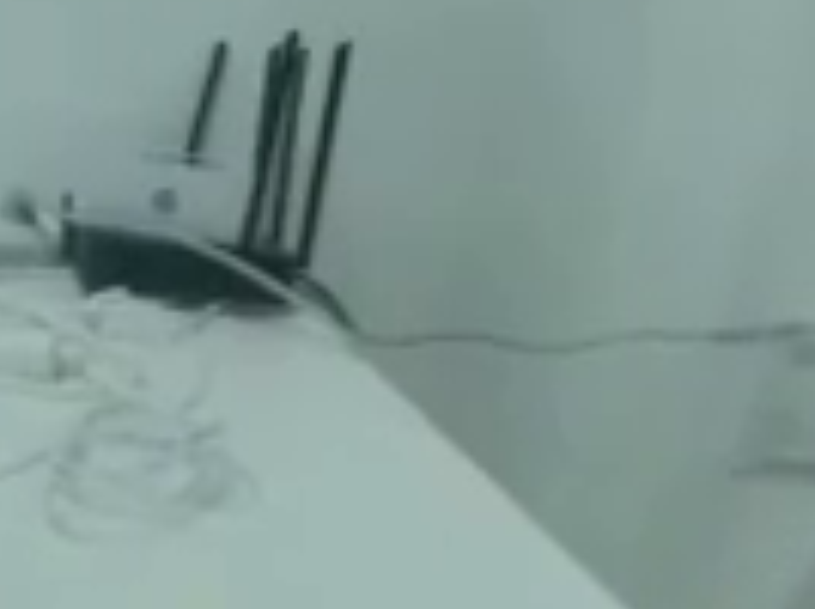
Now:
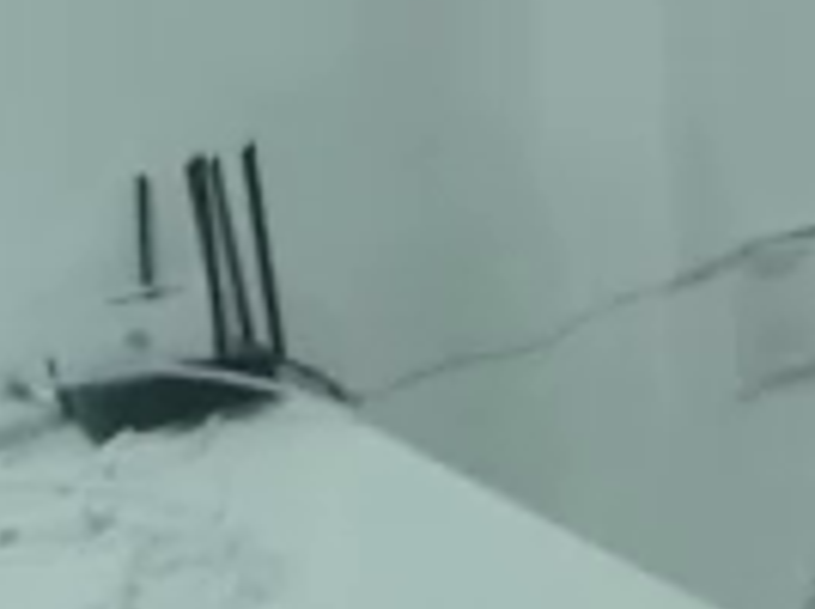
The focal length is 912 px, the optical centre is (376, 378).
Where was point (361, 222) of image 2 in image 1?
[423, 169]
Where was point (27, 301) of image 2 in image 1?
[62, 131]
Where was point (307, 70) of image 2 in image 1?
out of view
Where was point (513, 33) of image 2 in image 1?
[635, 37]
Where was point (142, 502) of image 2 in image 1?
[116, 364]
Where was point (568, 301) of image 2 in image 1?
[597, 319]
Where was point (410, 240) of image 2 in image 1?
[464, 205]
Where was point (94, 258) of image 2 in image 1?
[144, 109]
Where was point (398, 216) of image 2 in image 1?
[460, 176]
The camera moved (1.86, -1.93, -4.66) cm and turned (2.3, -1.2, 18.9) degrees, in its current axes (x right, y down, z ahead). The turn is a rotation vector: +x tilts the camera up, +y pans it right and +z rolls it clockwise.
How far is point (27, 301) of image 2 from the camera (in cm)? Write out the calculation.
Match in image 1: (62, 131)
Lens distortion: too large to triangulate
Depth ≈ 92.1 cm
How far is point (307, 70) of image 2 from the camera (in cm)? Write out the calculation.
Match in image 1: out of view, so can't triangulate
Depth ≈ 101.4 cm
